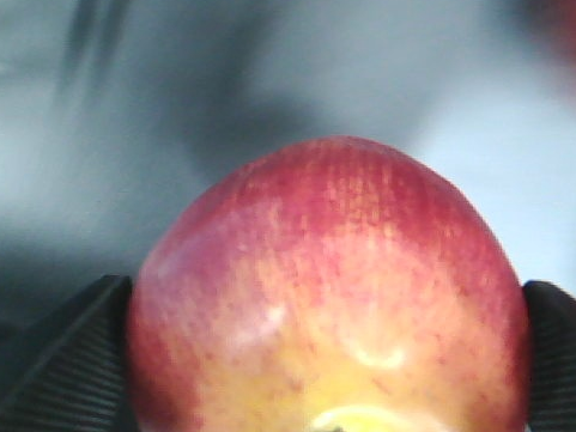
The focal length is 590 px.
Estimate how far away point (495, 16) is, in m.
0.212
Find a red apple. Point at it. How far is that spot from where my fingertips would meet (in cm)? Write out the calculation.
Where the fingertips would meet: at (330, 318), depth ≈ 12.0 cm
Red apple: at (328, 312), depth ≈ 8.9 cm
Forward = object depth - fingertip depth = 8.9 - 12.0 = -3.1 cm
Right of the fingertips ≈ 0.0 cm
Down from the fingertips ≈ -0.9 cm
Total distance = √(forward² + right² + down²) = √((-3.1)² + 0.0² + (-0.9)²) = 3.2 cm
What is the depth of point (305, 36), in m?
0.210
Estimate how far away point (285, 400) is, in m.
0.089
